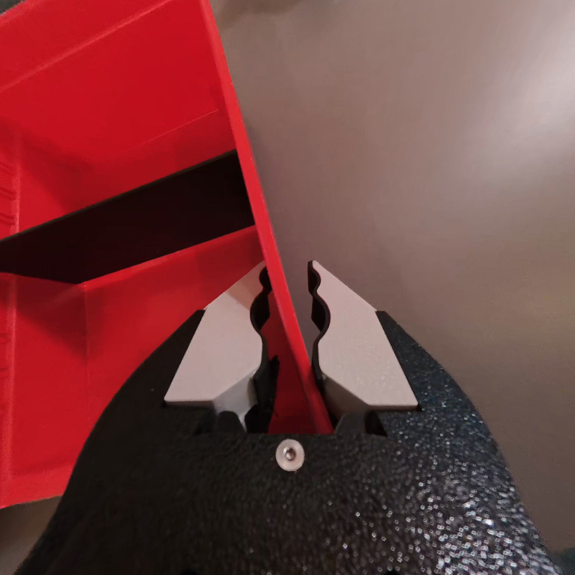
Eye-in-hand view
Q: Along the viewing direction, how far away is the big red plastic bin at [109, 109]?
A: 212mm.
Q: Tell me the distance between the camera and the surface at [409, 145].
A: 197mm.
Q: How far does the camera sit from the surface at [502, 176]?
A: 177mm.
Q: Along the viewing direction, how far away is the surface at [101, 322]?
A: 213mm.
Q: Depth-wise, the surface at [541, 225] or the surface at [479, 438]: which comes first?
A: The surface at [479, 438].
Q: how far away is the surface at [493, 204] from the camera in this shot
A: 174mm.
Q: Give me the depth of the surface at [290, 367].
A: 174mm.
